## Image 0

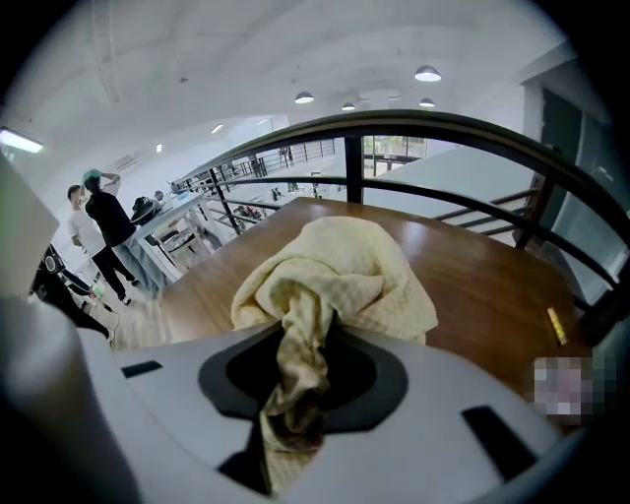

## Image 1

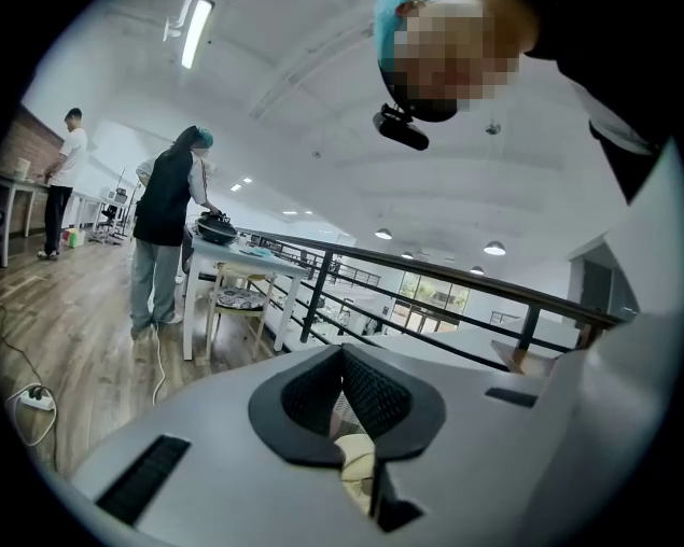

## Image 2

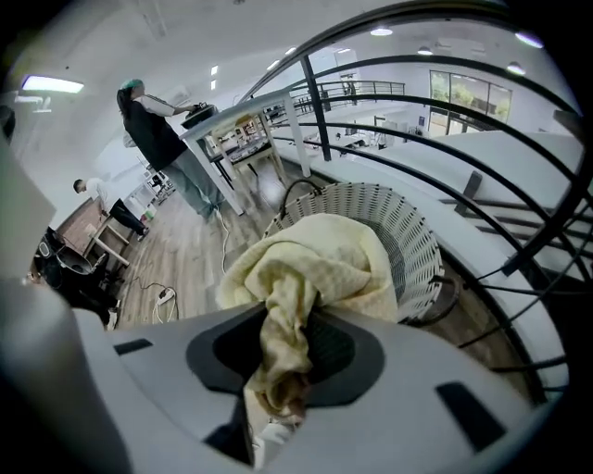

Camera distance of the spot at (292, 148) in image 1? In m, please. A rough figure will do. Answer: 3.20
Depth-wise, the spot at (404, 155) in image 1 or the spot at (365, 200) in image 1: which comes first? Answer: spot at (404, 155) in image 1
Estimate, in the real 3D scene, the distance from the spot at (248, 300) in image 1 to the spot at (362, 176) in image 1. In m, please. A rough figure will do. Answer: 4.59
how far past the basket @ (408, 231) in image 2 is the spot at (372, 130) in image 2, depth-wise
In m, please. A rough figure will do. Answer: 0.28
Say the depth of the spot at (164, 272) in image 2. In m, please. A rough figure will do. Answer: 1.07
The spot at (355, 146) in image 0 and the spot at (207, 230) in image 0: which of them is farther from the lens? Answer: spot at (207, 230) in image 0
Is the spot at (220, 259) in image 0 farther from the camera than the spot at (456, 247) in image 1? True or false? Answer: false
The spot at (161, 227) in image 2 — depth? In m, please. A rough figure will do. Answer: 1.82
